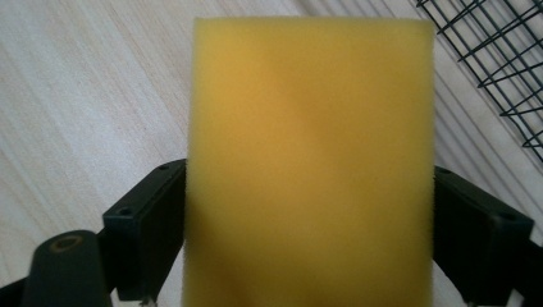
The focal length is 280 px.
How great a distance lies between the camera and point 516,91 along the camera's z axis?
0.108 metres

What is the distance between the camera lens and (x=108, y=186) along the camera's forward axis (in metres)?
0.109

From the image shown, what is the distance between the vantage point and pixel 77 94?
0.112m

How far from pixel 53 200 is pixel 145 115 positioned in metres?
0.049

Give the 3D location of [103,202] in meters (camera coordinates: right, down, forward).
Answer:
(-0.066, 0.019, 0.109)

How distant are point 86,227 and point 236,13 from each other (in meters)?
0.104

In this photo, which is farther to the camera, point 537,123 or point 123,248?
point 537,123

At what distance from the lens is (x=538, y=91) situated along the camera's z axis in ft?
0.347

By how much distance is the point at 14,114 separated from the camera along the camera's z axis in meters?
0.112

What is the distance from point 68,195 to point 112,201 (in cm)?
1.8

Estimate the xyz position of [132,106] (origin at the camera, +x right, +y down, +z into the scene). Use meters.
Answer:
(-0.055, -0.019, 0.111)

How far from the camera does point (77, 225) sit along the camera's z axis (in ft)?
0.356

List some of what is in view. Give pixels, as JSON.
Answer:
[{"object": "plain yellow sponge", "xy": [310, 160]}]

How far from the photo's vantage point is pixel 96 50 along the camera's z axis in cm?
11.3

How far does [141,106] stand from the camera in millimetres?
111

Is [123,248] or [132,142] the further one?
[132,142]

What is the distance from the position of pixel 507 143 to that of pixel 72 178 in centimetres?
17.1

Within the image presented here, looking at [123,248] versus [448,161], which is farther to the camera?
[448,161]
